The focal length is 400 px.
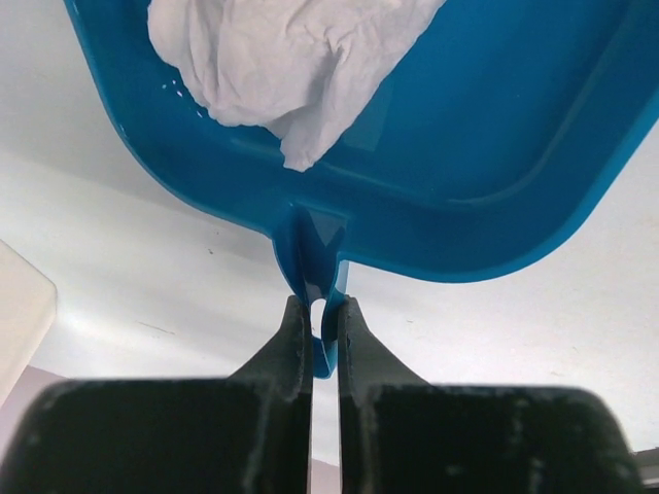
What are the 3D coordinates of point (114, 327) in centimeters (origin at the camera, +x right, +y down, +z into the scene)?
(-16.3, 5.4, 28.5)

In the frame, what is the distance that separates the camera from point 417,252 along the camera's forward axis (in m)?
0.118

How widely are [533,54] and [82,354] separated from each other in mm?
415

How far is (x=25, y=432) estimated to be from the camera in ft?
0.111

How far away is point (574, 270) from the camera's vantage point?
0.134 meters

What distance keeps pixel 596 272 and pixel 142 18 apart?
0.521 feet

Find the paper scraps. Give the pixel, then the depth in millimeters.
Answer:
[278,62], 94 millimeters

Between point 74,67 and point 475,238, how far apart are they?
5.06 inches

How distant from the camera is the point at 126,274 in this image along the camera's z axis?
21.3 centimetres

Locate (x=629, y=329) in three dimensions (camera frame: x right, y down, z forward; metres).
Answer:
(0.117, 0.030, 0.155)

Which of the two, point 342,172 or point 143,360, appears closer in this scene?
point 342,172

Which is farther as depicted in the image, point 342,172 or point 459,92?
point 342,172

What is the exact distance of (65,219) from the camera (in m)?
0.184

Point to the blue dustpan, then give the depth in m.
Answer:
(495, 154), 0.114 m

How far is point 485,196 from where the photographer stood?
121mm

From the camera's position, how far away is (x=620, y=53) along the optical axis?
83mm

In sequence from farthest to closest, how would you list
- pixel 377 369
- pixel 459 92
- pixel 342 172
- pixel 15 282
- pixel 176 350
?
pixel 176 350, pixel 15 282, pixel 342 172, pixel 459 92, pixel 377 369

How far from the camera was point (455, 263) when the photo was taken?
0.372ft
